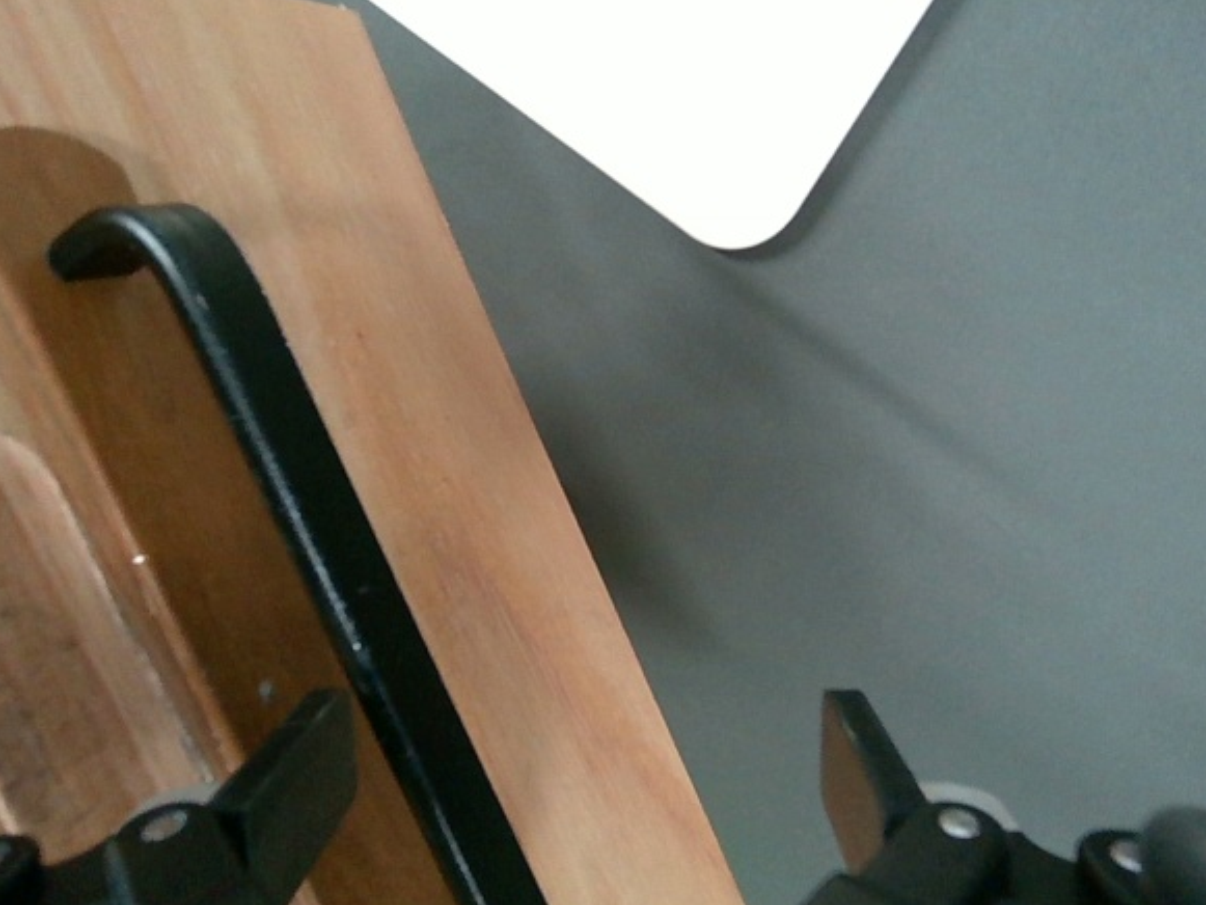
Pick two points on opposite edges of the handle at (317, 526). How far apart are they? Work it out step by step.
Real span: about 12.7 cm
Opposite edges: (112, 206), (514, 833)
Apparent span = sqrt((514 - 112)^2 + (833 - 206)^2) = 745 px
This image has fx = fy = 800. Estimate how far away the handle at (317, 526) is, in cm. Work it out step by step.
Depth = focal length * real span / apparent span = 800 * 12.7 / 745 = 13.6 cm
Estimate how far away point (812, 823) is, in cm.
43.6
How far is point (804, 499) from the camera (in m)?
0.38
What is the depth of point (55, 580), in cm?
13.4
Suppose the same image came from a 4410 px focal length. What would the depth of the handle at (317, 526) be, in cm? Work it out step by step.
Depth = focal length * real span / apparent span = 4410 * 12.7 / 745 = 75.2 cm
